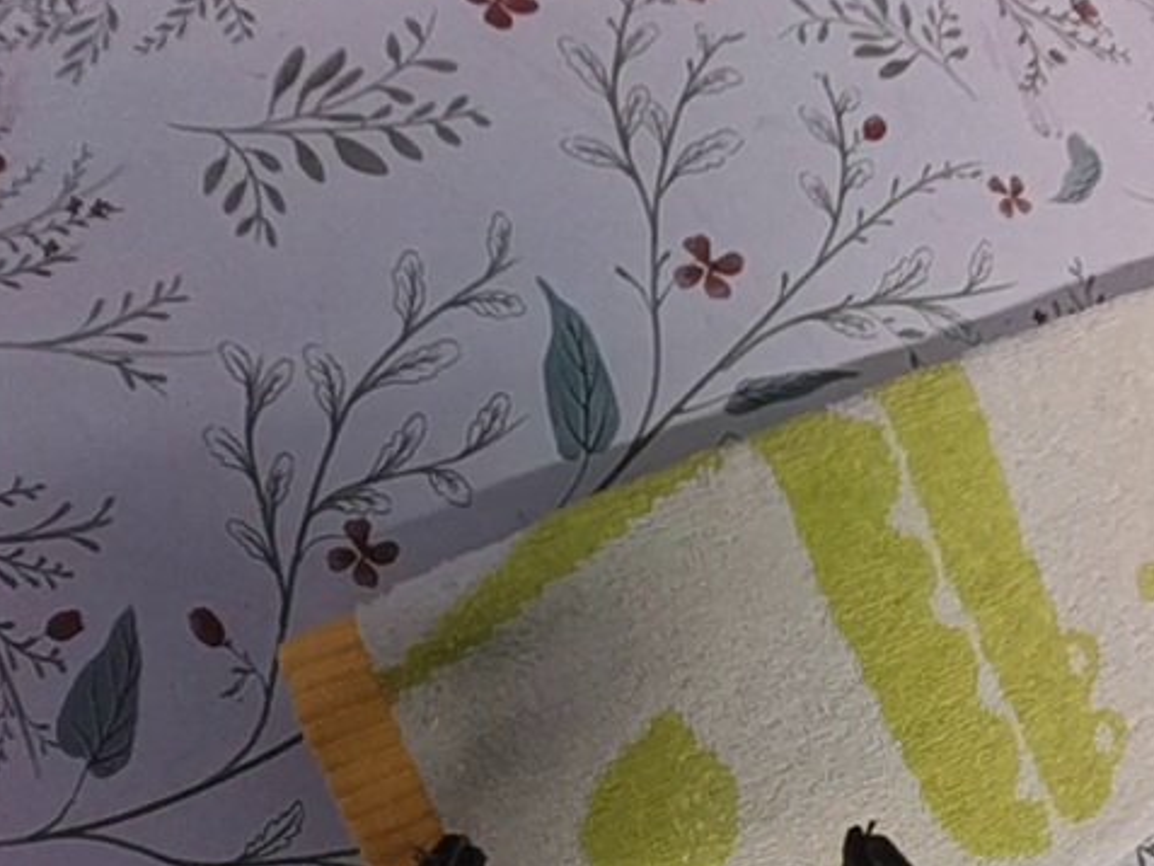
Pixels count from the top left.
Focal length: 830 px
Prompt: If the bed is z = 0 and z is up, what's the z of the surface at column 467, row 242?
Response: 0.0 cm

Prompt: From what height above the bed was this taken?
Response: 15.0 cm

